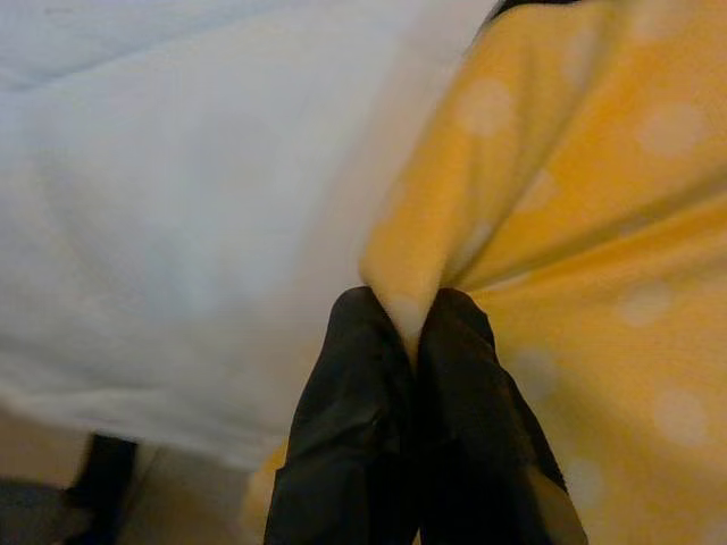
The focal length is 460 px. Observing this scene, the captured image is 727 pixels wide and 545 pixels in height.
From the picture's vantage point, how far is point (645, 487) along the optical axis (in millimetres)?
88

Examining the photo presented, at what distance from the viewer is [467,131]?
0.278ft

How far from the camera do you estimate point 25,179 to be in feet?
0.421

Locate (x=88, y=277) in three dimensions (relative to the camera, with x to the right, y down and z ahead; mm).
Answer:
(-79, 2, 133)

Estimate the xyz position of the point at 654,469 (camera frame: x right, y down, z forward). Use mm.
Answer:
(55, 38, 86)

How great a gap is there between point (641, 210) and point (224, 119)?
0.329 ft

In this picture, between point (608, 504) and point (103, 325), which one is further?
point (103, 325)

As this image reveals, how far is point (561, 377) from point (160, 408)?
127 millimetres

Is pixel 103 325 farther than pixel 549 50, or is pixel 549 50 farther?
pixel 103 325

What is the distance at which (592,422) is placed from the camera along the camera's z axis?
0.294 ft

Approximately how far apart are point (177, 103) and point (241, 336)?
0.065m

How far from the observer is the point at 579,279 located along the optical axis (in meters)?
0.091

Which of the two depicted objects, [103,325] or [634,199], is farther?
[103,325]

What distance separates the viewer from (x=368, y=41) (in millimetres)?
121

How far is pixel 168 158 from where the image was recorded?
12.3cm

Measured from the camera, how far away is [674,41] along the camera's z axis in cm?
8.2

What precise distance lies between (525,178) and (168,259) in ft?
0.308

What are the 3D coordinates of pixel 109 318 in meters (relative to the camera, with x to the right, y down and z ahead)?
(-0.075, 0.015, 0.136)

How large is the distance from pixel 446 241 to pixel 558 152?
0.030 m

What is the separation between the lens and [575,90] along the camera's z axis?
8.6 cm

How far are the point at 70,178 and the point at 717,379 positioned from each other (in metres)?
0.159
